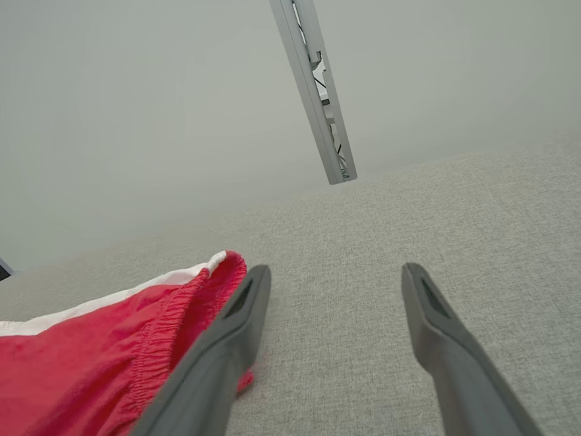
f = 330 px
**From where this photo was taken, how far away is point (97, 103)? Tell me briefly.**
Along the camera's viewing axis, point (97, 103) is 72.4 centimetres out.

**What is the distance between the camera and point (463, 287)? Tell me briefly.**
Point (463, 287) has a depth from the camera of 19.4 centimetres.

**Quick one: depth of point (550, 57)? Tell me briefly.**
Along the camera's viewing axis, point (550, 57) is 54.5 centimetres out.

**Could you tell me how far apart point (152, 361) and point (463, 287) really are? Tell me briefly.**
In the real scene, point (152, 361) and point (463, 287) are separated by 18.7 centimetres, point to point.

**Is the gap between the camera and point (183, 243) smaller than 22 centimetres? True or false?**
false

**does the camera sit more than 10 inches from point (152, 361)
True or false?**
false

